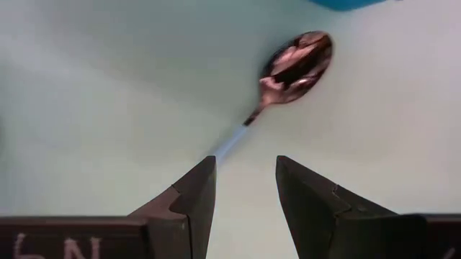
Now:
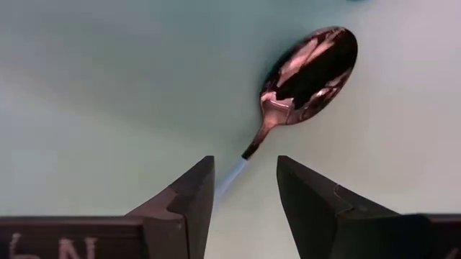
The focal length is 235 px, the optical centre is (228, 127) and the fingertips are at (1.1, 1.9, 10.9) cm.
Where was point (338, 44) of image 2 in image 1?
[319, 45]
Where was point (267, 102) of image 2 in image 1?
[264, 84]
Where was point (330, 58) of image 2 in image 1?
[312, 56]
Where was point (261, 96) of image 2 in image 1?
[259, 79]
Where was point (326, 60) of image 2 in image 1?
[309, 56]
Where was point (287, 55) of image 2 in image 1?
[280, 50]
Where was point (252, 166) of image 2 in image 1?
[250, 132]
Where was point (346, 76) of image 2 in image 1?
[323, 69]
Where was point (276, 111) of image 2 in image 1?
[271, 92]
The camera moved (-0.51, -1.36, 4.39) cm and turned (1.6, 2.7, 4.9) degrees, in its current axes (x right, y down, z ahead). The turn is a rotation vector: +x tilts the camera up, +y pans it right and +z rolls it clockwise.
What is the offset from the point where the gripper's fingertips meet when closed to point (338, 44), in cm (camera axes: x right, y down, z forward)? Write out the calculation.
Same point in image 1: (319, 45)
Lens distortion: small
Without the rotation = (319, 45) rotated by (-1.6, -2.7, -4.9) degrees = (299, 47)
Disparity in x = 299 - 338 = -39 px
Pixels from centre = 299 - 228 = 71 px
Depth = (focal length × move right - pixels from centre × move ahead) / disparity = (235 × (-0.51) - 71 × 4.39) / (-39) = (-119.85 - 311.69) / (-39) = -431.54 / (-39) = 11.1 cm
Right of the camera = (x - centre x) × depth / focal length = (338 - 228) × 11.1 / 235 = 5.2 cm
Down from the camera = (y - centre y) × depth / focal length = (44 - 127) × 11.1 / 235 = -3.9 cm
Offset = (right, down, depth) - fingertips = (5.2, -3.9, 11.1) - (1.1, 1.9, 10.9) = (4.1, -5.8, 0.2) cm
Between the fingers? no
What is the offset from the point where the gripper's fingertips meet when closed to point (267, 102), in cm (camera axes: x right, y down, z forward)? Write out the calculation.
Same point in image 1: (264, 84)
Lens distortion: small
Without the rotation = (264, 84) rotated by (-1.6, -2.7, -4.9) degrees = (249, 89)
Disparity in x = 249 - 267 = -18 px
Pixels from centre = 249 - 228 = 21 px
Depth = (focal length × move right - pixels from centre × move ahead) / disparity = (235 × (-0.51) - 21 × 4.39) / (-18) = (-119.85 - 92.19) / (-18) = -212.04 / (-18) = 11.8 cm
Right of the camera = (x - centre x) × depth / focal length = (267 - 228) × 11.8 / 235 = 2.0 cm
Down from the camera = (y - centre y) × depth / focal length = (102 - 127) × 11.8 / 235 = -1.3 cm
Offset = (right, down, depth) - fingertips = (2.0, -1.3, 11.8) - (1.1, 1.9, 10.9) = (0.9, -3.2, 0.9) cm
Between the fingers? no
